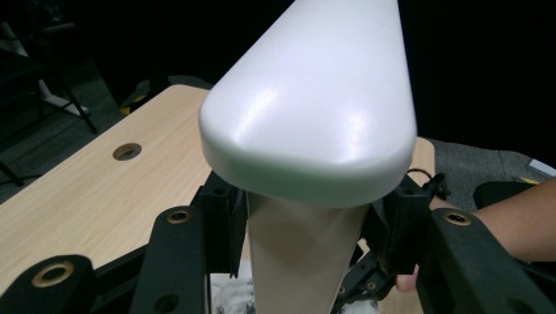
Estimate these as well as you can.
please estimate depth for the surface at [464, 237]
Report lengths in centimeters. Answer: ~6.4 cm
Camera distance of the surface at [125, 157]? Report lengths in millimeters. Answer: ~496 mm
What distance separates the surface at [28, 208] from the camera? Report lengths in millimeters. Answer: ~412 mm
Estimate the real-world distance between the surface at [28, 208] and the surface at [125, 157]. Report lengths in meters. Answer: ~0.149 m
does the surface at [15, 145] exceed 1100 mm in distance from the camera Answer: yes
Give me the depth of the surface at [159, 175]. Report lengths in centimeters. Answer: ~46.3 cm
